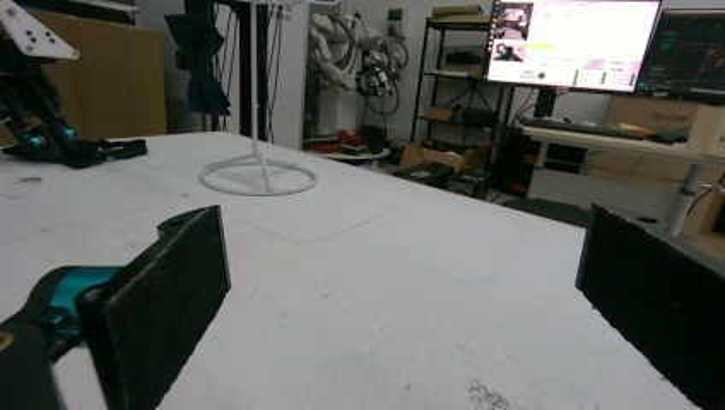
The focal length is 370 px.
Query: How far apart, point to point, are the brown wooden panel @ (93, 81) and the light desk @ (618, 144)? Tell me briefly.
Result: Around 6.6 ft.
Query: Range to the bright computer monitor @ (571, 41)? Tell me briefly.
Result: I'd estimate 4.8 ft.
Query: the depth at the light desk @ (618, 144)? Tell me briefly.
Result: Roughly 4.0 ft.
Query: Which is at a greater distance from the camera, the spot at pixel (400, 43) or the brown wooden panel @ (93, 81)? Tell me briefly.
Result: That's the spot at pixel (400, 43).
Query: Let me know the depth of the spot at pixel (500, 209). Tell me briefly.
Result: It's roughly 1.4 ft from the lens.
